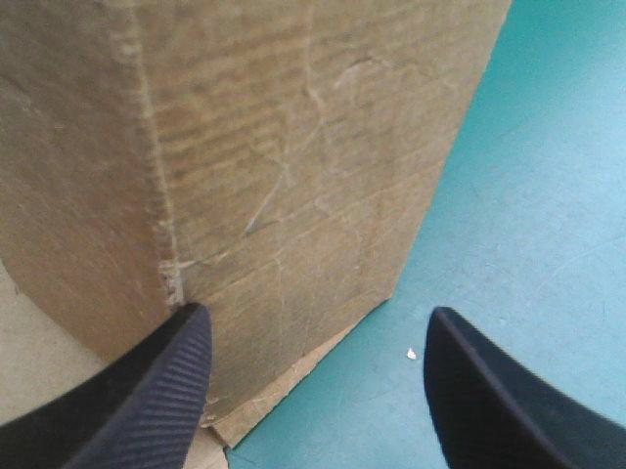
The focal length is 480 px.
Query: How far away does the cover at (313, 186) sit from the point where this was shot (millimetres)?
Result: Approximately 123 millimetres.
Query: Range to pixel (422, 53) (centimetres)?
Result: Approximately 12 centimetres.
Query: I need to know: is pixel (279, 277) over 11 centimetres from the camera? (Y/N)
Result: Y.
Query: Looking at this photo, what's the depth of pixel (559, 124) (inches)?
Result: Approximately 11 inches.
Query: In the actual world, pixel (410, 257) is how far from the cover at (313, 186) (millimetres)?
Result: Approximately 133 millimetres.
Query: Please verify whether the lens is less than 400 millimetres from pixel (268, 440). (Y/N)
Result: Y.
